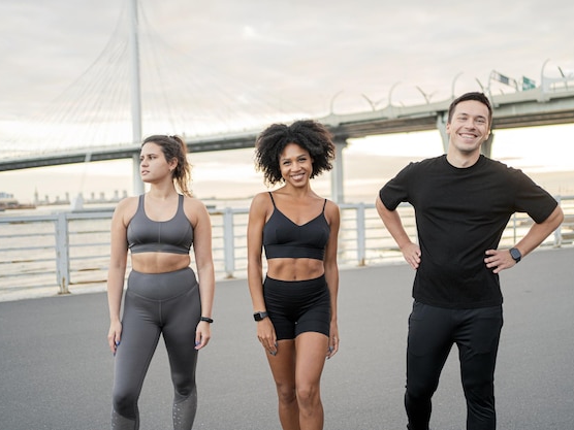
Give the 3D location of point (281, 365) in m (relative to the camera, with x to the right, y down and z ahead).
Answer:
(-0.03, 0.73, 2.60)

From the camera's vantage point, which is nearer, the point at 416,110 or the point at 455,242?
the point at 455,242

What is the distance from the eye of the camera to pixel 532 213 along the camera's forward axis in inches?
96.0

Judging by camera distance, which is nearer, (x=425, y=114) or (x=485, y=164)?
(x=485, y=164)

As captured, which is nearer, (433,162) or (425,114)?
(433,162)

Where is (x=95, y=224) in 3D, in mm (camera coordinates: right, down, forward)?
(-20551, 996, 58077)

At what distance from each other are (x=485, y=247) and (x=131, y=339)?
1713 millimetres

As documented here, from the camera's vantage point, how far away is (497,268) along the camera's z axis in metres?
2.44

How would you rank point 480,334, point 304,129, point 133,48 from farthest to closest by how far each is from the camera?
point 133,48
point 304,129
point 480,334

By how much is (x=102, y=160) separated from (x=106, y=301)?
3515 centimetres

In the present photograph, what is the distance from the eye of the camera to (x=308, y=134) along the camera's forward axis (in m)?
2.85

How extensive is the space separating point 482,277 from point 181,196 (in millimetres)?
1541

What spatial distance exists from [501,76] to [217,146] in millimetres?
25885

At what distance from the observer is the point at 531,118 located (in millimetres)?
42639

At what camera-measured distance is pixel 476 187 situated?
7.99 feet

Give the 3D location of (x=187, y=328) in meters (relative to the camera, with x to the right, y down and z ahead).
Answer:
(-0.49, 0.56, 2.65)

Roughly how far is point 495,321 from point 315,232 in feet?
3.04

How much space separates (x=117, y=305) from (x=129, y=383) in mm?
388

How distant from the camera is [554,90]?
127ft

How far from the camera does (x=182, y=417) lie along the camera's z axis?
2.70 meters

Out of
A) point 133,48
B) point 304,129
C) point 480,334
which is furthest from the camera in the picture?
point 133,48

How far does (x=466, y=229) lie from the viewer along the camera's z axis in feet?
7.99

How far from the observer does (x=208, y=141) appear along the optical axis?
41.4 metres
